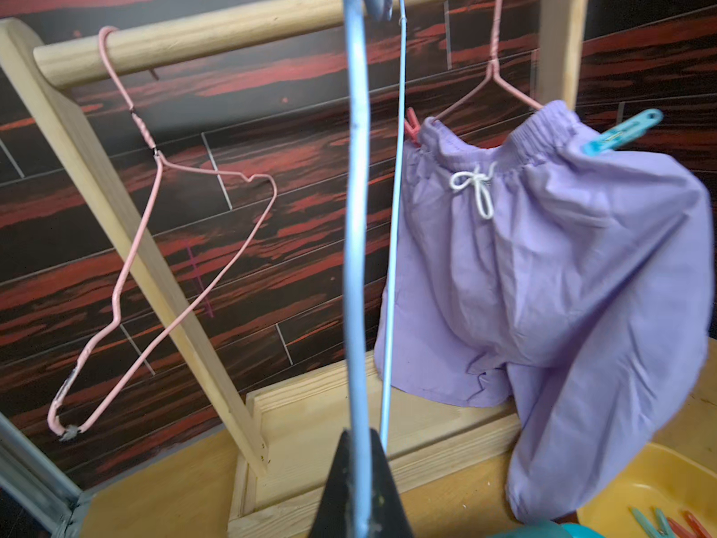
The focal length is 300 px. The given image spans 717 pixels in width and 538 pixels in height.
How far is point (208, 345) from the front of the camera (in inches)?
16.34

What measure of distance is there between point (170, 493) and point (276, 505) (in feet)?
0.764

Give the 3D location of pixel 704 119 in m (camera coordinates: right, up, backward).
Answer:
(0.552, 0.226, -0.495)

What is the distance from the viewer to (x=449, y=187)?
40.7 cm

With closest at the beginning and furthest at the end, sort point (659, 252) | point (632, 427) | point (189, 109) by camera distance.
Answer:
point (659, 252) → point (632, 427) → point (189, 109)

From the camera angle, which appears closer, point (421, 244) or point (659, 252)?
point (659, 252)

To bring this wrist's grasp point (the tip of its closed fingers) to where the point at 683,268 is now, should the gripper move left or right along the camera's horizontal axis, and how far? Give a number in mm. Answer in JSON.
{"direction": "right", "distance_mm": 256}

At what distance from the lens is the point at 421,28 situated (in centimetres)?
51.4

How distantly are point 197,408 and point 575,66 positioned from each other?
760 millimetres

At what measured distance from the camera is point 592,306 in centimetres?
30.2

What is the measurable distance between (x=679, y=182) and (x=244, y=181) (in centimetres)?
49.6

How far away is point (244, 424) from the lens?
457 millimetres

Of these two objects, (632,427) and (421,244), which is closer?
(632,427)

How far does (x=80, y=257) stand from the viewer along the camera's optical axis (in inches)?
16.57

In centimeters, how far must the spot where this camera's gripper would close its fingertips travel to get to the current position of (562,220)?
29.7

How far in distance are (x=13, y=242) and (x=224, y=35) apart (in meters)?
0.392

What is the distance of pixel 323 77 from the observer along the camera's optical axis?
0.477m

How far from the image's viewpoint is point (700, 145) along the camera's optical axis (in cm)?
50.8

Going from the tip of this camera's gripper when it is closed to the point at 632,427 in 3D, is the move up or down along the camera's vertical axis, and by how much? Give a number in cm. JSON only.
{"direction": "down", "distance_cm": 8.6}

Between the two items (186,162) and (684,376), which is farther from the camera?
(186,162)

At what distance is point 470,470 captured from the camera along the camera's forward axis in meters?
0.437

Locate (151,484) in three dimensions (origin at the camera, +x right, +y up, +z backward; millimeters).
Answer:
(-365, -354, -518)

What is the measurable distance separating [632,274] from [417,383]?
1.190 feet

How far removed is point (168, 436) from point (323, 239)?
46.5cm

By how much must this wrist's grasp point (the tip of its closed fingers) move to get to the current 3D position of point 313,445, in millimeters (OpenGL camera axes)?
(-75, -231, -416)

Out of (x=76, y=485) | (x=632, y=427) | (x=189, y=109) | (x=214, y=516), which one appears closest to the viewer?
(x=632, y=427)

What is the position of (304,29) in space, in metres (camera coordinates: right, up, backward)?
(-0.051, 0.209, -0.283)
